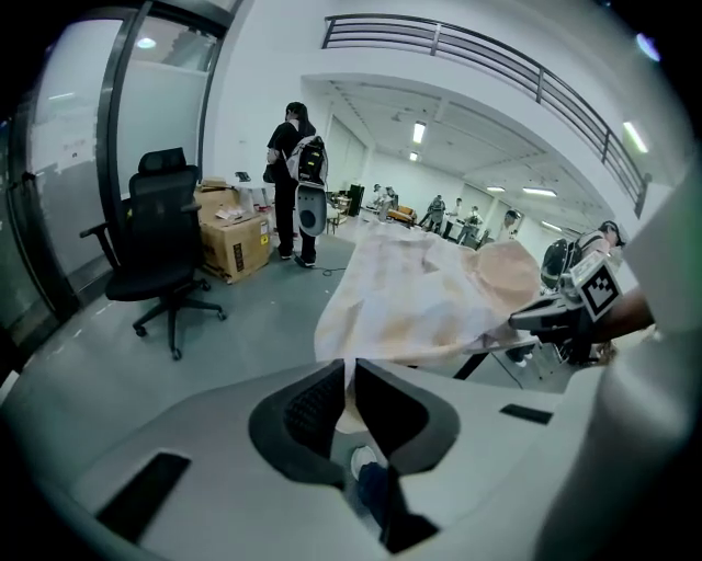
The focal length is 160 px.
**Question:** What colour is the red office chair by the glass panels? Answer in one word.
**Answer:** Black

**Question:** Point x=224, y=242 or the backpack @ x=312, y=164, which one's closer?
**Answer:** Point x=224, y=242 is the nearer one.

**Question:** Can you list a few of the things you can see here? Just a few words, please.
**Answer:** Office chair, cardboard boxes, cloth, people, railing

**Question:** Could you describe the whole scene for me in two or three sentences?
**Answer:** This is a wide fisheye view of a large indoor space with white walls, a grey floor and a railed upper level. A pale patterned cloth is spread out in the middle, with a swivel chair and cardboard boxes off to the left. Several people are around the room, and dark gripper jaws show at the bottom.

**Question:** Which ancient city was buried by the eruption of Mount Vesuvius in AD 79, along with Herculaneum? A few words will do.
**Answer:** The Roman city of Pompeii

